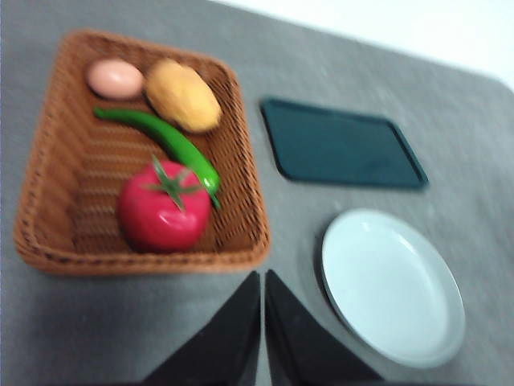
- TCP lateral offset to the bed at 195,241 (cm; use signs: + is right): can't see any bed
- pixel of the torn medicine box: torn medicine box not found
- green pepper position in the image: 161,142
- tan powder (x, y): tan powder not visible
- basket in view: yes
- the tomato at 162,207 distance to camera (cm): 29
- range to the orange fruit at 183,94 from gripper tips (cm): 32
